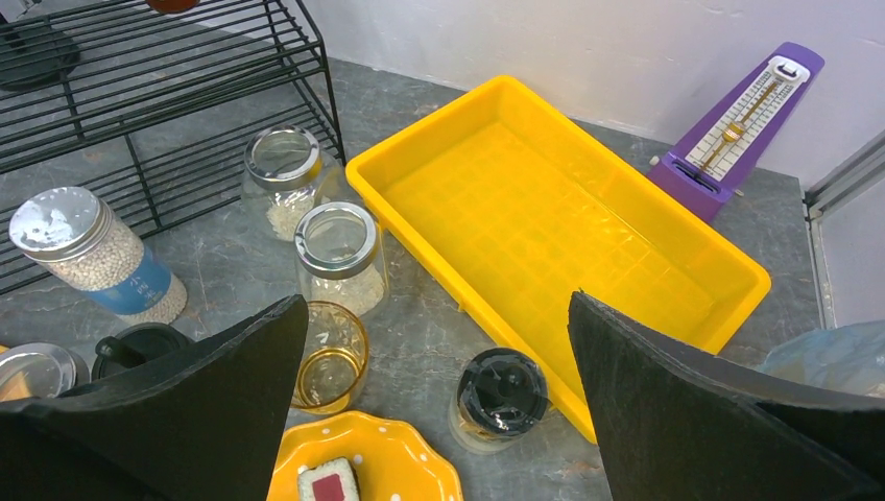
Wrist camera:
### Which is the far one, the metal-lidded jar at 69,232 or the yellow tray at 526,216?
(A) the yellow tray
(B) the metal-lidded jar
A

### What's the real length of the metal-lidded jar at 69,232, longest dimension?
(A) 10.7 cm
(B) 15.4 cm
B

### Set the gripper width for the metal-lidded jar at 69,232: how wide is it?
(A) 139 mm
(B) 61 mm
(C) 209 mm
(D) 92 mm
B

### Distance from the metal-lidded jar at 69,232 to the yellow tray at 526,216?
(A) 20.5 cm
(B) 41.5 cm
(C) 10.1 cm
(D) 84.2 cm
B

